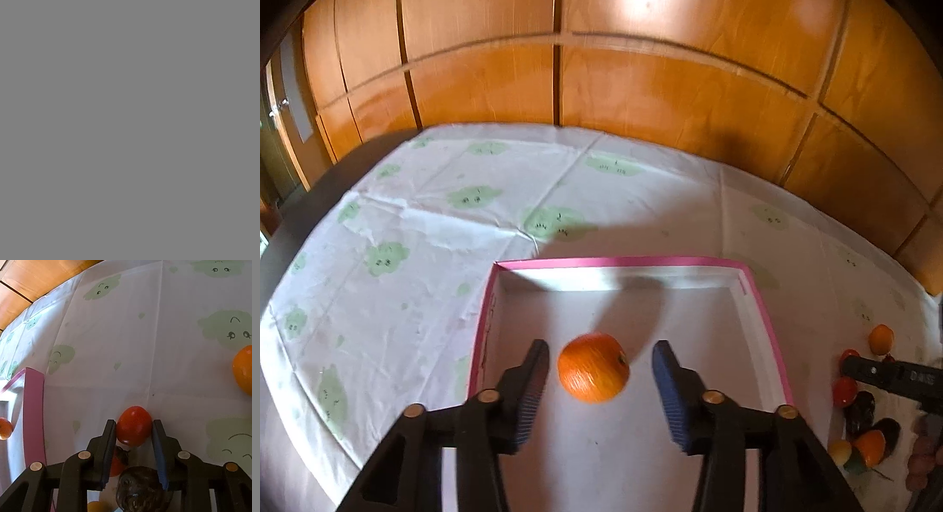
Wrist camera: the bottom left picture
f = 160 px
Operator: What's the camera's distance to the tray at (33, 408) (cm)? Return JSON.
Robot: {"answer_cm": 17.1}
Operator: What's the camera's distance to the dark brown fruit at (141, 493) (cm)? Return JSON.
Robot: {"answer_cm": 8.8}
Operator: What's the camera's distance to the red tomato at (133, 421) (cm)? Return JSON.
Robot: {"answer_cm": 10.7}
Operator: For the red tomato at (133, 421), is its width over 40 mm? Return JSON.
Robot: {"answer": false}
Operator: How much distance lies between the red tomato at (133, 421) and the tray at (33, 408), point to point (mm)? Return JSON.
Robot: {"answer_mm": 139}
